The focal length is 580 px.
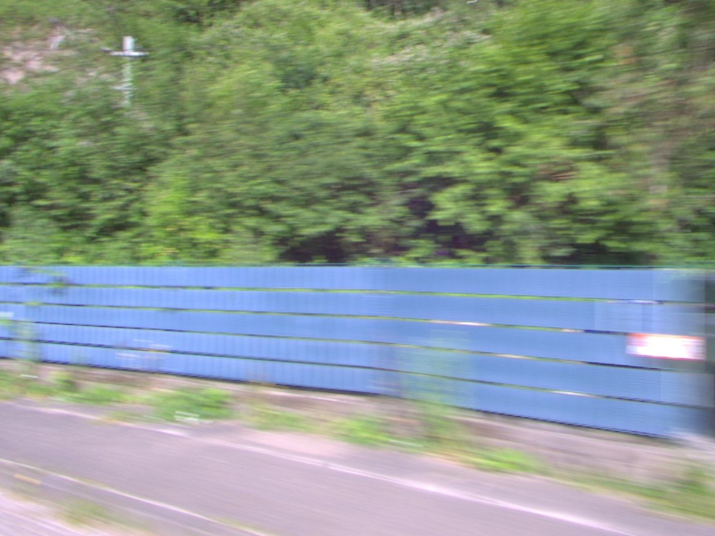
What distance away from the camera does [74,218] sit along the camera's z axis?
13893 mm

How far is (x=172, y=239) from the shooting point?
11922mm

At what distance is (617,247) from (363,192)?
5.68 meters

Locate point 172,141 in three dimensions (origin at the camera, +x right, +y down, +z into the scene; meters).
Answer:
(-4.09, -2.72, 13.34)

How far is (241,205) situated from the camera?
43.7 ft

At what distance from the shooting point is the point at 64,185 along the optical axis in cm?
1283

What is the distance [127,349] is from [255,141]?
21.1 feet

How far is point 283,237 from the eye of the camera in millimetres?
12523

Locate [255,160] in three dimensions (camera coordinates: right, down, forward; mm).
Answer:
(-1973, -2055, 11655)

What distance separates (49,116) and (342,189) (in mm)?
6648

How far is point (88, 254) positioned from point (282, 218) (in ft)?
13.1

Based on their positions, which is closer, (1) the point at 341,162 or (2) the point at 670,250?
(2) the point at 670,250

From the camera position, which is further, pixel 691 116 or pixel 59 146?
pixel 59 146

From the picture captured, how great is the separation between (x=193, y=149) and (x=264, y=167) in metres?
1.76

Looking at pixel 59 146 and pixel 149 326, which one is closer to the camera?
pixel 149 326

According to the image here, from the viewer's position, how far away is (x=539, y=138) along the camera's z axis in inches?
384

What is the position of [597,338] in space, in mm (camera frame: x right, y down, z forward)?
(1547, 436, 3613)

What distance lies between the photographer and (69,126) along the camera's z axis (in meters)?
12.4

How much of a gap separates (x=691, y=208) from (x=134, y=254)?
1157 centimetres

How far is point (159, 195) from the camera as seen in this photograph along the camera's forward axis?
11.6 meters

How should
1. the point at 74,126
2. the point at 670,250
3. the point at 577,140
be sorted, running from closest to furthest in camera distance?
1. the point at 670,250
2. the point at 577,140
3. the point at 74,126

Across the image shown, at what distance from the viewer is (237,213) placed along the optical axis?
42.5 ft

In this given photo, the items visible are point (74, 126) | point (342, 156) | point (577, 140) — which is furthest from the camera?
point (74, 126)
